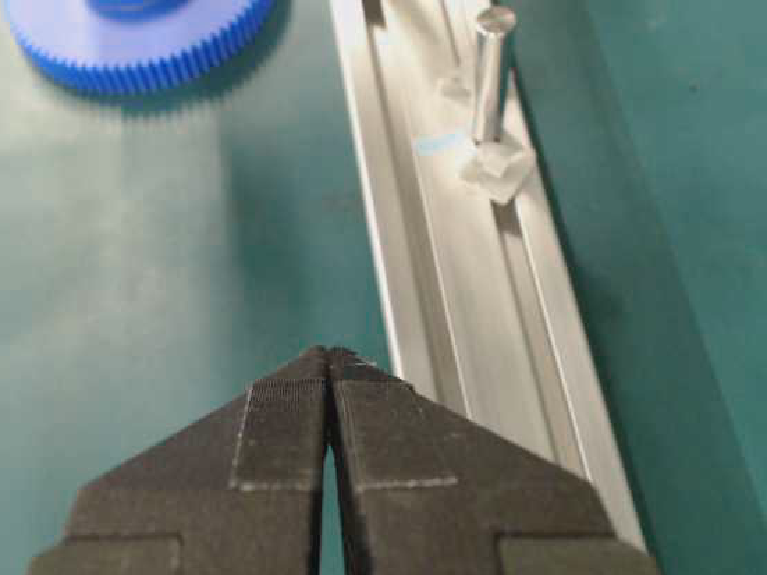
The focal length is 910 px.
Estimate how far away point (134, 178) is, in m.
0.349
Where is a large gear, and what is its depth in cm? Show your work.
Location: (134, 49)
Edge pixels: (21, 47), (242, 47)
Size in the image = 242 - 21 = 221 px
True size ≈ 9.2 cm
Distance from the camera = focal length · true size / size in the image = 910 · 9.2 / 221 = 37.9 cm
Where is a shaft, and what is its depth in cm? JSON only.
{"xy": [489, 70], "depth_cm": 27.5}
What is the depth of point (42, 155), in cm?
35.9
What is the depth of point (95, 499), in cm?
9.1
